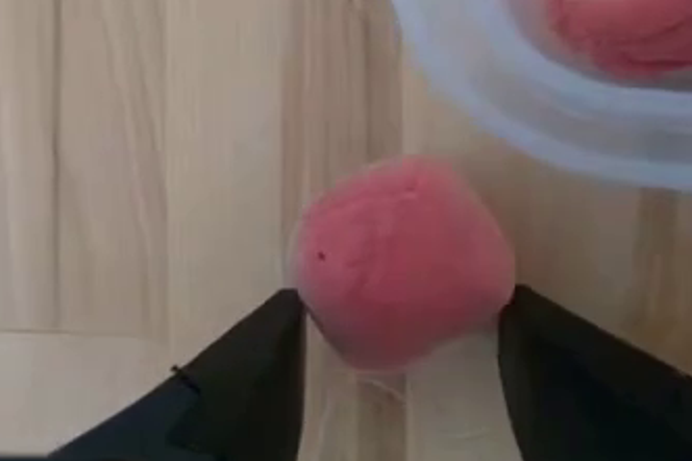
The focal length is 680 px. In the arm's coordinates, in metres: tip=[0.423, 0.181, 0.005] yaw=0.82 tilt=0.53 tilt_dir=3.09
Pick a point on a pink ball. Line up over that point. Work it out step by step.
Pink ball: pixel (403, 261)
Where the gripper would land: (398, 314)
Offset right in the picture ≈ 0.005 m
Offset up in the picture ≈ 0.009 m
Picture right, in the arm's axes = (cos(yaw), sin(yaw)) = (cos(0.82), sin(0.82)) = (0.682, 0.731)
Picture up, in the arm's axes = (-sin(yaw), cos(yaw)) = (-0.731, 0.682)
Move = offset right × picture right + offset up × picture up = 0.005 × (0.682, 0.731) + 0.009 × (-0.731, 0.682) = (-0.003, 0.010) m
Goal = tip + move = (0.423, 0.181) + (-0.003, 0.010) = (0.420, 0.191) m
Distance to move = √((-0.003)² + 0.010²) = 0.010 m
Lined up before the move (within 0.02 m)? 0.010 < 0.02, so yes
